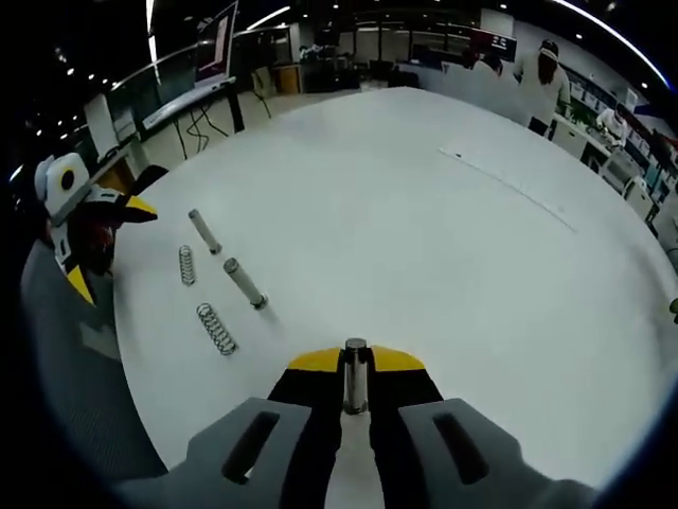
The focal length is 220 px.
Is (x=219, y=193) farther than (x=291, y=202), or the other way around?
(x=219, y=193)

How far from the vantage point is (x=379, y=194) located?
27.4 centimetres

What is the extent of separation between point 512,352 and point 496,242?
128mm

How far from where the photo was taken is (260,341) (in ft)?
0.530

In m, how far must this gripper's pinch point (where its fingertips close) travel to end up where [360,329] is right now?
0.042

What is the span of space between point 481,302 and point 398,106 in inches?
24.75

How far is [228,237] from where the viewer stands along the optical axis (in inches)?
9.47

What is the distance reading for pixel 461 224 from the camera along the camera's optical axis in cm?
23.7

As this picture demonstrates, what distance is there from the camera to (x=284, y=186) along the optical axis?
0.300 m

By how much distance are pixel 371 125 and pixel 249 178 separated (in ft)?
0.974

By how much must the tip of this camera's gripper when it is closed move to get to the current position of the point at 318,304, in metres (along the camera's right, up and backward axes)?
(-0.028, 0.018, -0.057)

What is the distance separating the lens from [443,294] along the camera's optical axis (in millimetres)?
182

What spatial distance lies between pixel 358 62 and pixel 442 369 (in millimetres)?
5027

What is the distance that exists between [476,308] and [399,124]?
0.447 meters

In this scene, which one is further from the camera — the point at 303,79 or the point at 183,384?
the point at 303,79

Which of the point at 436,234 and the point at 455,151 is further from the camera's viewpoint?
the point at 455,151

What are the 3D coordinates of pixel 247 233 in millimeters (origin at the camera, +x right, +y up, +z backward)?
(-115, 21, -241)

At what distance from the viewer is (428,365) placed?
0.471 feet

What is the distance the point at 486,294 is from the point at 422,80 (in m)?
4.197

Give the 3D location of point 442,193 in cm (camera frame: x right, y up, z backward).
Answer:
(12.7, 7.8, -27.4)

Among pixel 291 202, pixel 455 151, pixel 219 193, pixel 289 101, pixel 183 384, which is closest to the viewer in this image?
pixel 183 384

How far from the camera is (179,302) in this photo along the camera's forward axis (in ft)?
0.605

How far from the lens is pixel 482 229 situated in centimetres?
23.0

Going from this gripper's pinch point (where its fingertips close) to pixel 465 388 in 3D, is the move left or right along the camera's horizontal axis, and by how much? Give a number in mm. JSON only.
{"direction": "right", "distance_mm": 84}

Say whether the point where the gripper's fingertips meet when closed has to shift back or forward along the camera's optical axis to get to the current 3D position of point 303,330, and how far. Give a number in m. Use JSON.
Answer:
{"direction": "forward", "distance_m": 0.042}

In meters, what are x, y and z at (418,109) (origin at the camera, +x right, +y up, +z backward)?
(0.216, 0.428, -0.555)

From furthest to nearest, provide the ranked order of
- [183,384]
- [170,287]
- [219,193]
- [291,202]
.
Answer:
[219,193] → [291,202] → [170,287] → [183,384]
